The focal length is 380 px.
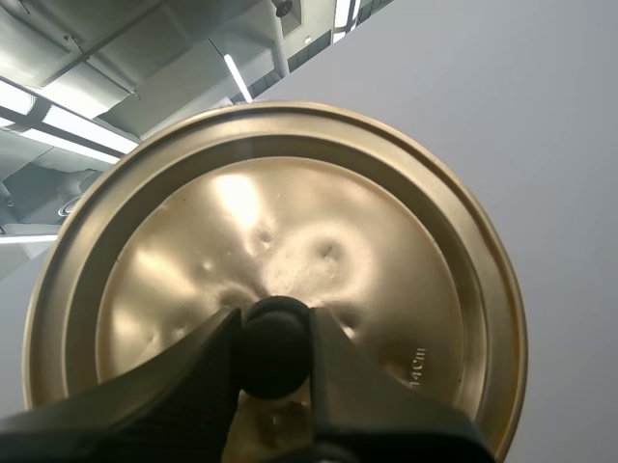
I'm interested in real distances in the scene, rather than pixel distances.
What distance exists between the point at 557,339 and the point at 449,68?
0.793 ft

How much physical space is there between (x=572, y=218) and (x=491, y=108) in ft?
0.361

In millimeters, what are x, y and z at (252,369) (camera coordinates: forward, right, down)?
(120, -20, 45)

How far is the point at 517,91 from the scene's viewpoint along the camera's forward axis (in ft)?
1.002

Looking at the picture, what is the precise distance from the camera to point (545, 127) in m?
0.299

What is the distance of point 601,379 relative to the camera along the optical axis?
31.3cm

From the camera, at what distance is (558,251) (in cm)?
30.2

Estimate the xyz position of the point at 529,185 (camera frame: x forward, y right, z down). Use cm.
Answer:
(29.9, 17.1, -3.6)

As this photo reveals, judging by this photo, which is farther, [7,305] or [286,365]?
[7,305]

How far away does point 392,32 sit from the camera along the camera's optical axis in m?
0.301

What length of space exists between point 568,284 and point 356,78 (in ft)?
0.789

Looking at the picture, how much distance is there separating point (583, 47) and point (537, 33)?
0.037 meters

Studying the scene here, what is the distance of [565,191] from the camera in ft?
0.981

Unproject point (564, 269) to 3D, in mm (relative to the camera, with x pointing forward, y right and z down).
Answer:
(303, 203, 32)

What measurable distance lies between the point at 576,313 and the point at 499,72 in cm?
20.9

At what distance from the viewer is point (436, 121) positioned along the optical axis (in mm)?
308

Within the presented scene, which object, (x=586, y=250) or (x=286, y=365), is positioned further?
(x=586, y=250)

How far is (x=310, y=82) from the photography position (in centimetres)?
30.1

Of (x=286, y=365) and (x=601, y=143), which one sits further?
(x=601, y=143)

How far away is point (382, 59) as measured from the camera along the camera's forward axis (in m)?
0.301

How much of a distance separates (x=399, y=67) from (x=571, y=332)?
261mm
